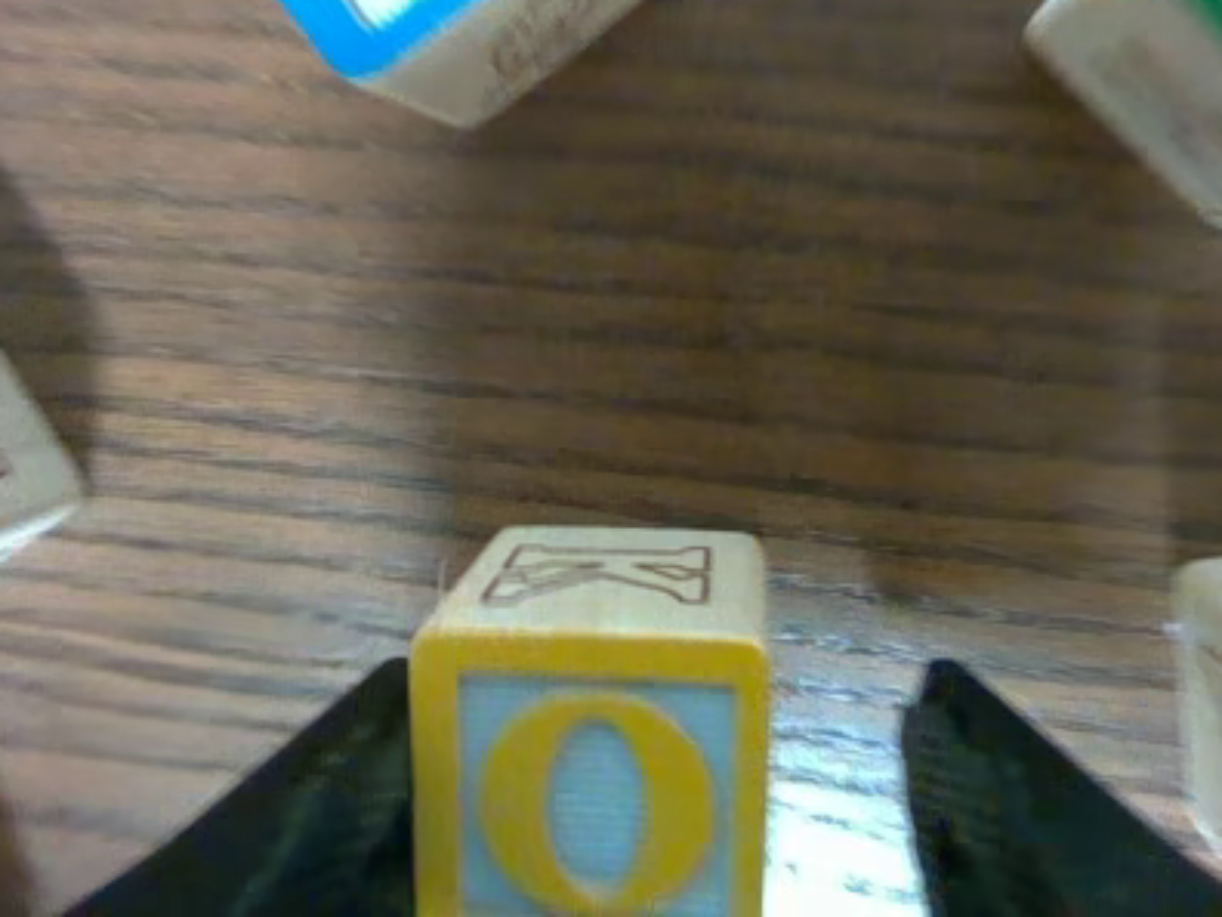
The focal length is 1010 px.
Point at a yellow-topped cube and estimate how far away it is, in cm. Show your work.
Location: (587, 643)
Edge pixels: (414, 719), (766, 723)
Apparent span = √((766 - 414)² + (723 - 719)²) = 352 px
Real span ≈ 2.8 cm
Distance from the camera = focal length · real span / apparent span = 1010 · 2.8 / 352 = 8.0 cm
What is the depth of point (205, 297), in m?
0.11
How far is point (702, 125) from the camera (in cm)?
10.4
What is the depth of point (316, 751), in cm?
7.5
